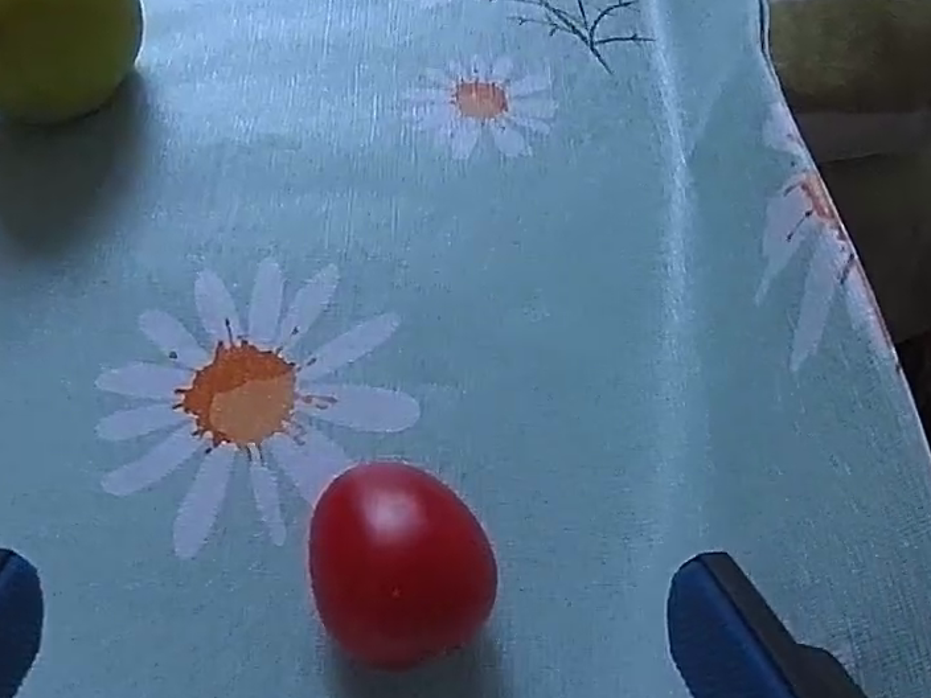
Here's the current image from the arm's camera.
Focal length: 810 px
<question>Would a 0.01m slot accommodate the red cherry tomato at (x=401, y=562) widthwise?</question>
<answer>No.</answer>
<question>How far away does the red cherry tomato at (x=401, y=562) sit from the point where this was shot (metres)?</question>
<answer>0.121</answer>
